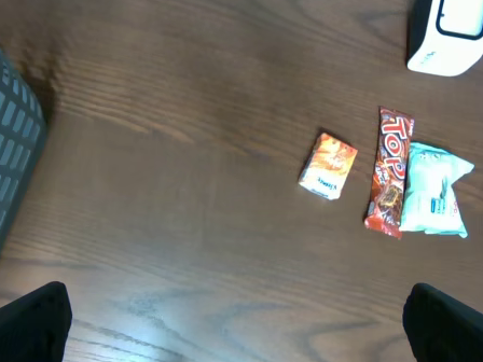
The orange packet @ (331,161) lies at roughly 0.459 m from the camera.
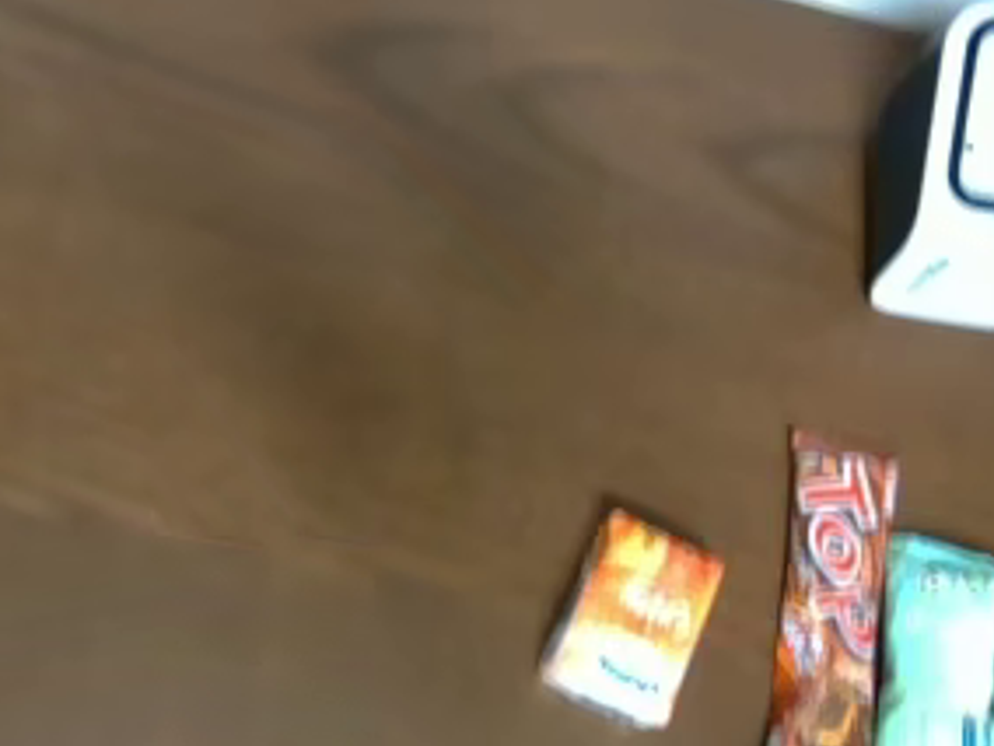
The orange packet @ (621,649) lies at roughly 0.464 m from the camera.
